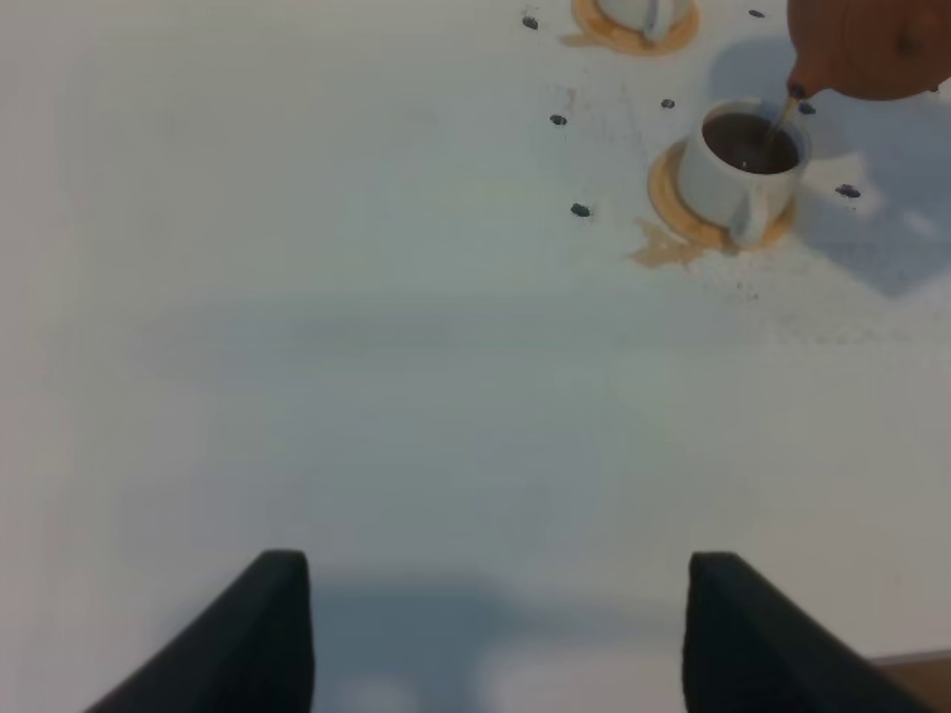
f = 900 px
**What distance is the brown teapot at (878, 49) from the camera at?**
Approximately 35 centimetres.

